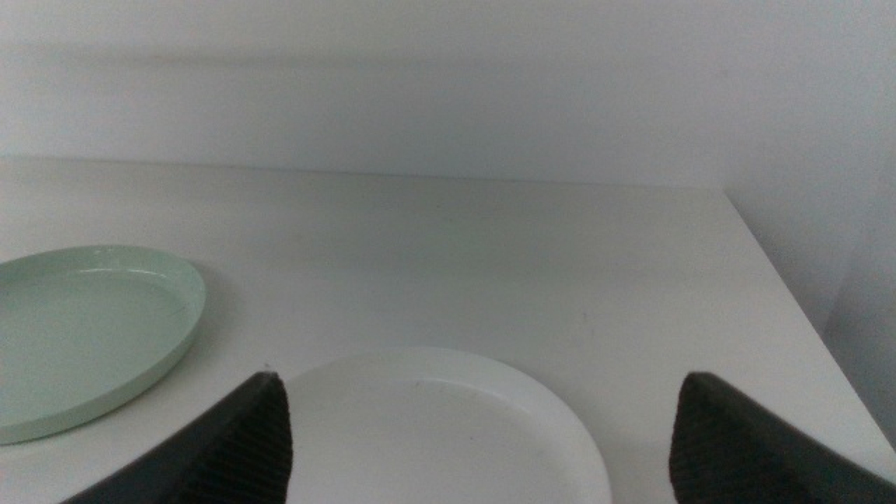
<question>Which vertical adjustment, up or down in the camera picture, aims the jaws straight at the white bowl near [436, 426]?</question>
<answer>down</answer>
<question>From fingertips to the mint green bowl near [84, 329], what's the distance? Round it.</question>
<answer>roughly 37 centimeters</answer>
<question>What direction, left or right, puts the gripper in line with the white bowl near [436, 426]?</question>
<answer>left</answer>
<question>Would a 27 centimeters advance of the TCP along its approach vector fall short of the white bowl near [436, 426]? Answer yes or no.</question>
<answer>no</answer>
